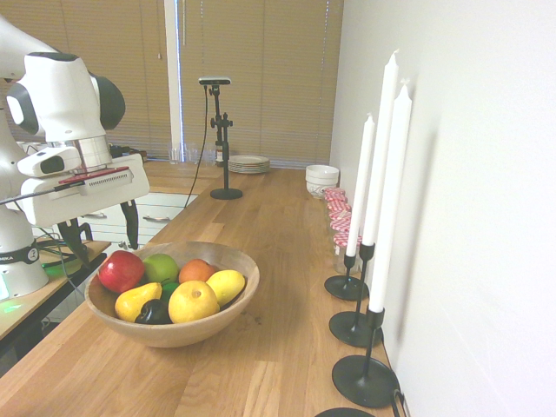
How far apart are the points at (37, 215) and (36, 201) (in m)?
0.02
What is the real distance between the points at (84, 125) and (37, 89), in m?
0.07
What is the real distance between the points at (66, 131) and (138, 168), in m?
0.14
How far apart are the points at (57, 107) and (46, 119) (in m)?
0.03
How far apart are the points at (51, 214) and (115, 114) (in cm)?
22.2
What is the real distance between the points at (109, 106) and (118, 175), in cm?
13.3
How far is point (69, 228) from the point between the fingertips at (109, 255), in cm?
9.5
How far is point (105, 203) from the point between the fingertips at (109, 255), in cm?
10.4
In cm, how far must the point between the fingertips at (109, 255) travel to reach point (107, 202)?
10.5
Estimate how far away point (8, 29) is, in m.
0.65
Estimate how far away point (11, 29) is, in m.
0.65
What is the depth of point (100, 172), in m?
0.57
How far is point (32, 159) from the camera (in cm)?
52.2
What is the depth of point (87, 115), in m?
0.53
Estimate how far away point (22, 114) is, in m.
0.53
